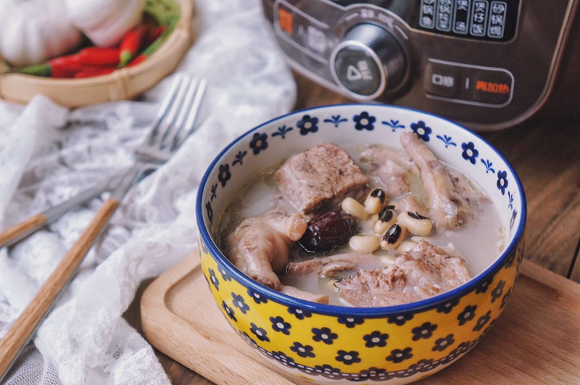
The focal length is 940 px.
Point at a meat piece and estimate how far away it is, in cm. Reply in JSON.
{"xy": [406, 278], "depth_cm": 37.0}
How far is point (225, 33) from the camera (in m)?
0.64
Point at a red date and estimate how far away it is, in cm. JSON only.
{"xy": [328, 232], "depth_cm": 39.8}
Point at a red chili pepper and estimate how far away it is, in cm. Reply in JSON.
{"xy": [55, 67], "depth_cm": 59.9}
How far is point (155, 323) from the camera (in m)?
0.43
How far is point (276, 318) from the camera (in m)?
0.35
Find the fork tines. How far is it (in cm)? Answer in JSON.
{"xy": [177, 113], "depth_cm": 57.8}
